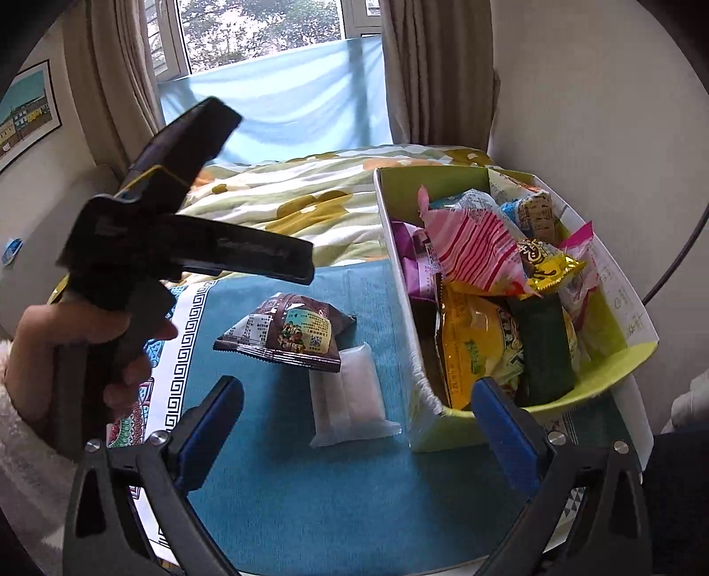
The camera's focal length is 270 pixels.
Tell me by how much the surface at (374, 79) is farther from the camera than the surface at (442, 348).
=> 83.7 cm
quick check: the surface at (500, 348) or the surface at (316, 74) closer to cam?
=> The surface at (500, 348)
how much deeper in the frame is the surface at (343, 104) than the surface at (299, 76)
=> 15.3 cm
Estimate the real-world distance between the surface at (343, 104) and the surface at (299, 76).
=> 29.0 cm
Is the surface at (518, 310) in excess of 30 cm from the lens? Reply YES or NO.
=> NO
